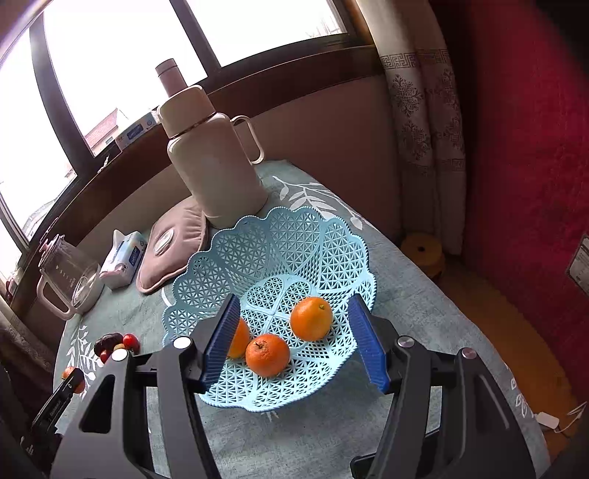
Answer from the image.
If the fingers spread to 2 in, is the smooth orange at 311,316 narrow enough for them? Yes.
Relative to the camera, is the smooth orange at 311,316 closer or farther than the light blue lattice basket at 287,257? Closer.
